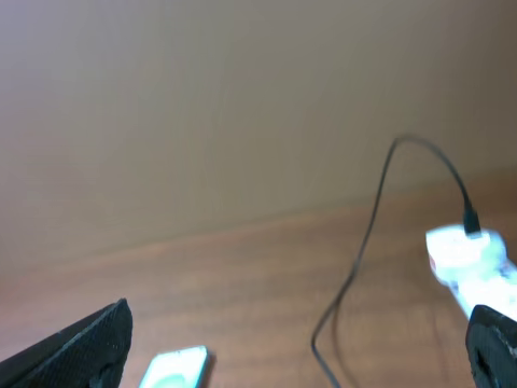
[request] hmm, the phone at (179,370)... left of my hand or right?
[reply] left
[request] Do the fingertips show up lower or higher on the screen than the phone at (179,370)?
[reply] Higher
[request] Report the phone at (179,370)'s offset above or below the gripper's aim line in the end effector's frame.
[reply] Down: 24.5 centimetres
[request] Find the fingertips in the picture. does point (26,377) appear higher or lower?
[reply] Lower
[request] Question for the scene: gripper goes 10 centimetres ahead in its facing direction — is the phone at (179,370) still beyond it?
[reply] Yes
